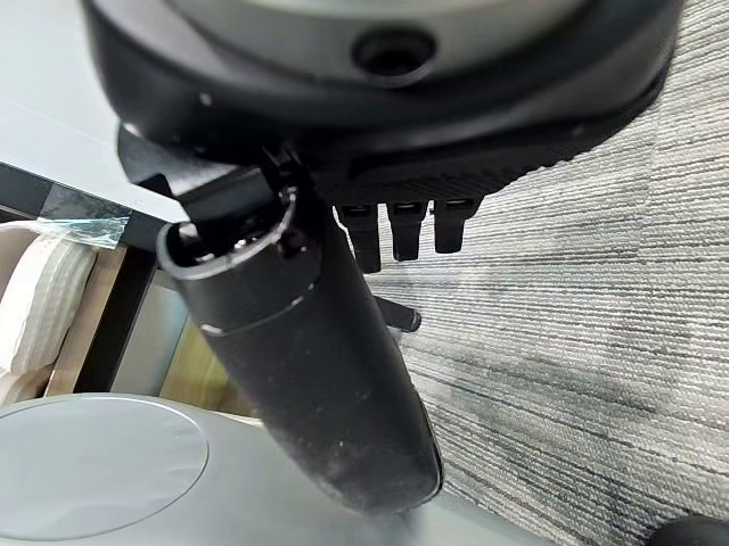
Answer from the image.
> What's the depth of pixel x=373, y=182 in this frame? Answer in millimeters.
64 mm
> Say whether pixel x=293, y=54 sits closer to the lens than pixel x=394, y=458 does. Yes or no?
Yes
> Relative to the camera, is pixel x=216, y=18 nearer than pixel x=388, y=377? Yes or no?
Yes
